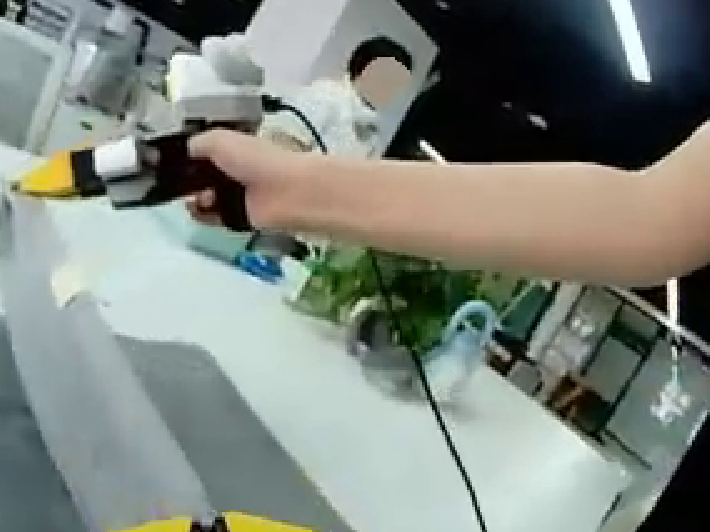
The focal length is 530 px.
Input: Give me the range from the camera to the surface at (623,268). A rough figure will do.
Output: Measured from the camera, the surface at (623,268) is 0.32 meters away.
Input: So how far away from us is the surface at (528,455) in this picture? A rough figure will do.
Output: The surface at (528,455) appears at a camera distance of 1.03 meters.
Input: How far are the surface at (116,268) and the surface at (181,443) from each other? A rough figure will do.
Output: As the crow flies, the surface at (116,268) to the surface at (181,443) is 0.37 meters.
